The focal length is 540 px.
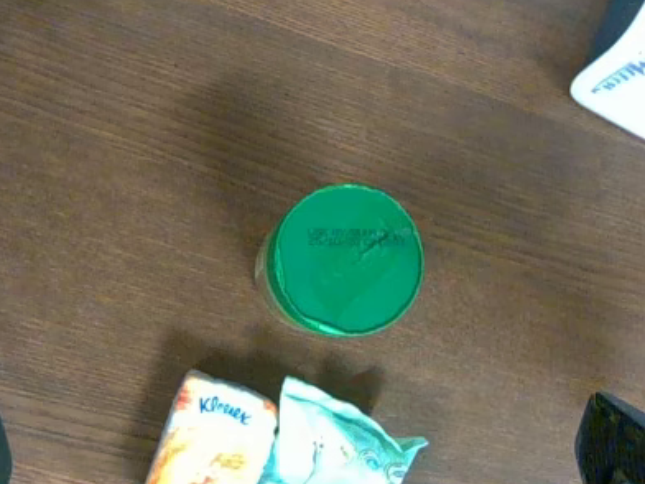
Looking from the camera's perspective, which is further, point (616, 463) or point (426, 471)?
point (426, 471)

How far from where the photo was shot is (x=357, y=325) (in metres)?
0.228

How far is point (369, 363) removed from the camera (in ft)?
1.029

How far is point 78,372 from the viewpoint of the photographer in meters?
0.279

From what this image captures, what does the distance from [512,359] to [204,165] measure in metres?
0.219

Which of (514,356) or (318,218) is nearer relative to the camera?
(318,218)

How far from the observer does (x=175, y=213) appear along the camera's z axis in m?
0.302

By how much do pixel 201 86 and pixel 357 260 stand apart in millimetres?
157

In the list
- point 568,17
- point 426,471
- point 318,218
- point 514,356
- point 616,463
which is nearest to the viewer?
point 616,463

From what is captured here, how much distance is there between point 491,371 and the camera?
0.329 meters

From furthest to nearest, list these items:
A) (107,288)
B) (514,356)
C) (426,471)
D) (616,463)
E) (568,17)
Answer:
(568,17)
(514,356)
(426,471)
(107,288)
(616,463)

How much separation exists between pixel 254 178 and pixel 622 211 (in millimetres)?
242

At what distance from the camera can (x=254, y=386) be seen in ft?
0.978

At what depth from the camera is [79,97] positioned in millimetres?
299

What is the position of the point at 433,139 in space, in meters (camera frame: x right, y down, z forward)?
(0.069, -0.064, 0.342)

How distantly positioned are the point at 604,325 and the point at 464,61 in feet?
0.622

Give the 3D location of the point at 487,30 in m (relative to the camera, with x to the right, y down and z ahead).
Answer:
(0.108, -0.139, 0.361)

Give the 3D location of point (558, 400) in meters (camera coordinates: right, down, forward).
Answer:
(0.143, 0.097, 0.335)

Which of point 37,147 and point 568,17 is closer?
point 37,147

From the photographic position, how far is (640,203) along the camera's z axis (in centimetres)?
36.7

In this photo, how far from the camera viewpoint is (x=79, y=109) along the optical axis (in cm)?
29.8

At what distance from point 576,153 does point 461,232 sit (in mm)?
99

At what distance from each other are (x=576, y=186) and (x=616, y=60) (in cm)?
7.9
